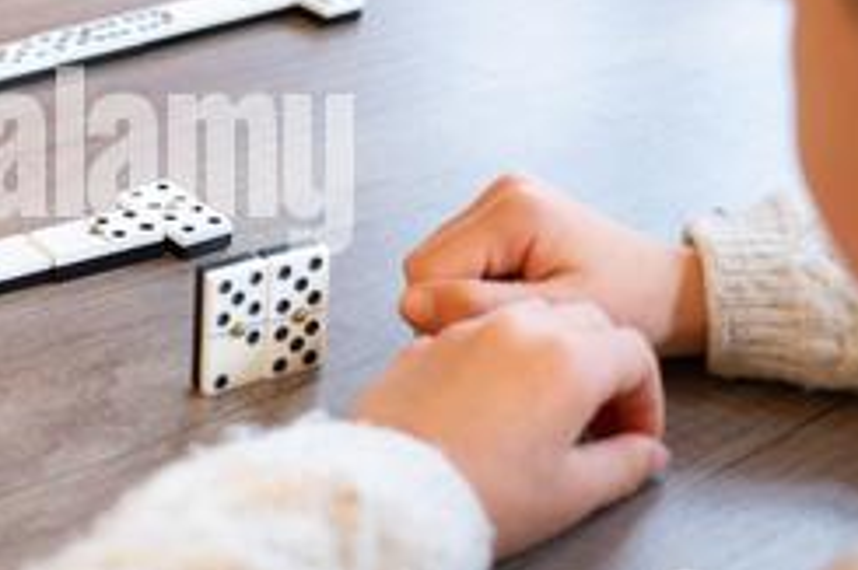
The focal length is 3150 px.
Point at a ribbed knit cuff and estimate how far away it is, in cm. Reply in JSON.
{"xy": [751, 291], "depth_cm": 101.7}
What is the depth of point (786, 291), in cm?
101.8
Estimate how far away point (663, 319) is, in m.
1.01
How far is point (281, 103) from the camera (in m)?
1.18
